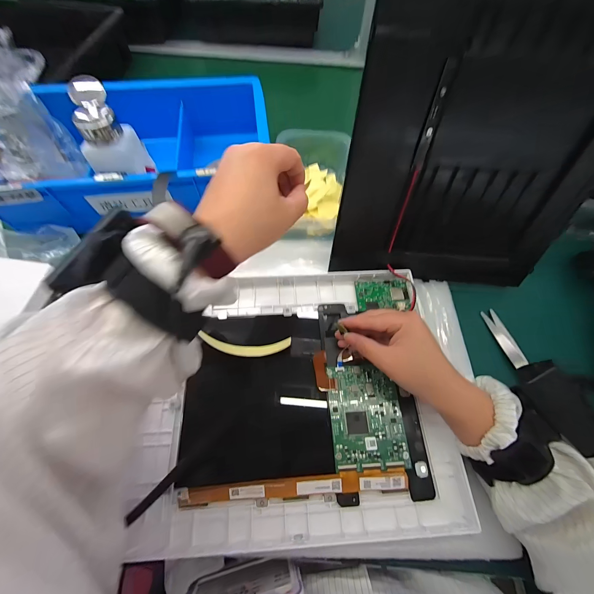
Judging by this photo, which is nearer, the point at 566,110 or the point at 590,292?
the point at 566,110

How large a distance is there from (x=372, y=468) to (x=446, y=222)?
0.261 meters

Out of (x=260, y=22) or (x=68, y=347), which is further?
(x=260, y=22)

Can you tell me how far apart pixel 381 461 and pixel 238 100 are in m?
0.531

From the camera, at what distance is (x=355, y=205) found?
285 millimetres

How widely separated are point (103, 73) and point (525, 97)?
0.746 metres

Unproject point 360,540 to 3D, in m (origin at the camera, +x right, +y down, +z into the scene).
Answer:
(0.054, 0.207, 0.235)

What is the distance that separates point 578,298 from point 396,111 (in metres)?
0.337

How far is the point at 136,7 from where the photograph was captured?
0.574 metres

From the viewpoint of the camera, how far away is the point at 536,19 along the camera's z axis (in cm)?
19.2

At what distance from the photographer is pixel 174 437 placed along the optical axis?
26.4 cm

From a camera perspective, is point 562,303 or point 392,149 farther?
point 562,303

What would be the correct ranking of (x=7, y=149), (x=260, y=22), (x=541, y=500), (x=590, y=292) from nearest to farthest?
(x=541, y=500)
(x=7, y=149)
(x=590, y=292)
(x=260, y=22)

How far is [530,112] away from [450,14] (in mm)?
105

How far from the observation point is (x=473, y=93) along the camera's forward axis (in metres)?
0.222

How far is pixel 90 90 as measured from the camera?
0.294 meters

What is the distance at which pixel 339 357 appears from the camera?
11.63 inches

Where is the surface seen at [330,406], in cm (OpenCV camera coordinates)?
(3.3, 10.8, 27.4)

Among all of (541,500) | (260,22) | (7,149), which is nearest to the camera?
(541,500)

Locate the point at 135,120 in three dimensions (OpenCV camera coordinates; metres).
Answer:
(-0.219, -0.239, 0.375)

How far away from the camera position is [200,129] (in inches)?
17.18

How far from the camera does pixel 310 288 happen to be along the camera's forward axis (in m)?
0.342

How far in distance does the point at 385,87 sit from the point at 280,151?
109 mm
